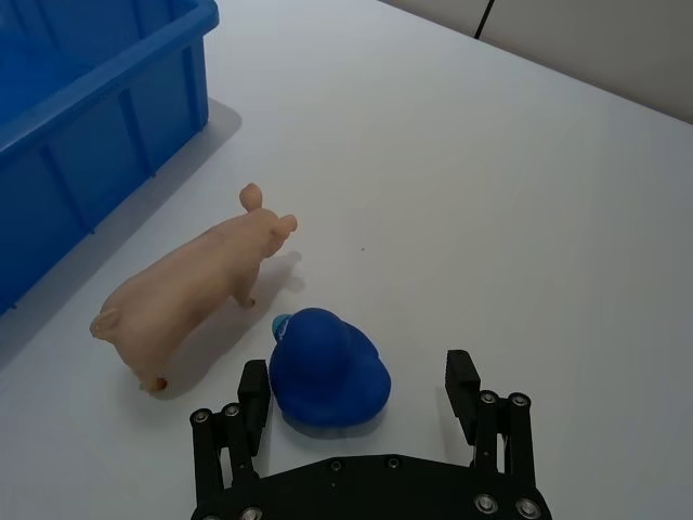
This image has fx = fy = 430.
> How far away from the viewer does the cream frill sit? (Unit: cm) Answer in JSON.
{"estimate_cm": null}
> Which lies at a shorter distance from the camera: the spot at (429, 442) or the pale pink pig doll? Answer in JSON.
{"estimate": "pale pink pig doll"}
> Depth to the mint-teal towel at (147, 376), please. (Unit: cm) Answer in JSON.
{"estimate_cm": null}
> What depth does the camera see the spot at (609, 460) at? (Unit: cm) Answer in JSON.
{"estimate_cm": 19.5}
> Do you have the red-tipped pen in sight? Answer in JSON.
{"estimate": false}
